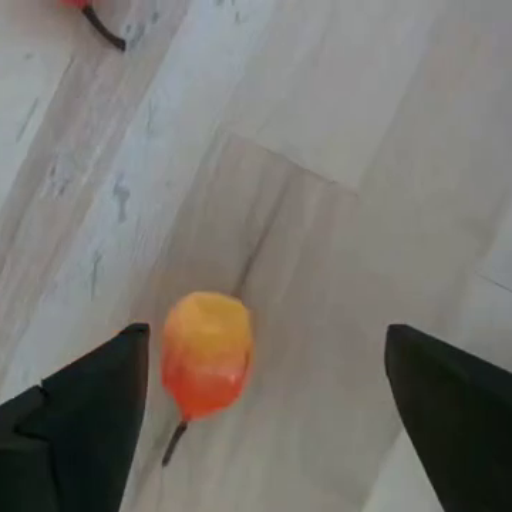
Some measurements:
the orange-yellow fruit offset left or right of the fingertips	0.014 m left
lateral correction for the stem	Left
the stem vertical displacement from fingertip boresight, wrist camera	0.074 m up
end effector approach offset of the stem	0.052 m
